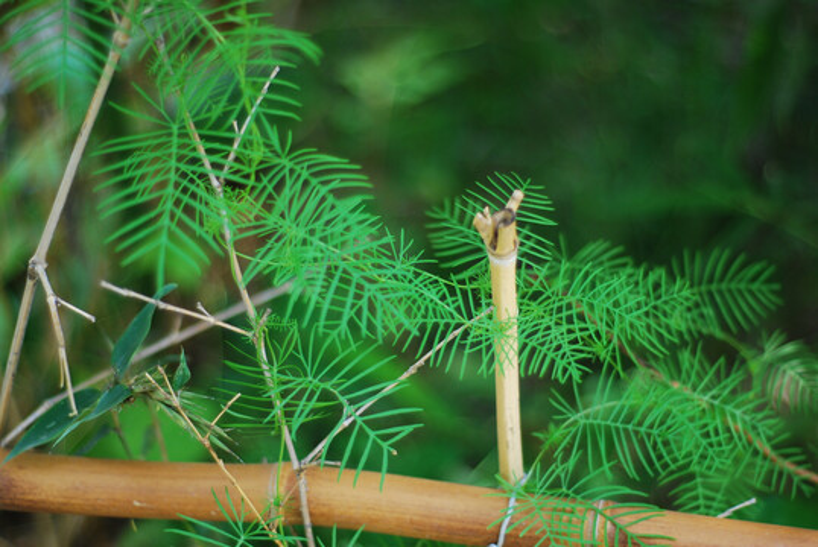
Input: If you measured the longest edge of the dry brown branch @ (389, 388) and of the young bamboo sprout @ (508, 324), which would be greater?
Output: the young bamboo sprout
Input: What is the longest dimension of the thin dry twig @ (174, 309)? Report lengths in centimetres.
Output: roughly 10.0 cm
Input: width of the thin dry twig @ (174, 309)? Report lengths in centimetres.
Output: roughly 0.4 cm
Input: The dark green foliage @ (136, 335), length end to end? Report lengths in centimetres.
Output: roughly 7.0 cm
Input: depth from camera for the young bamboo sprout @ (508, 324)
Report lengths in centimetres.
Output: roughly 73.1 cm
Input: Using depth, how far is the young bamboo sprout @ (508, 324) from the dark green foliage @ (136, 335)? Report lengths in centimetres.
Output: roughly 24.9 cm
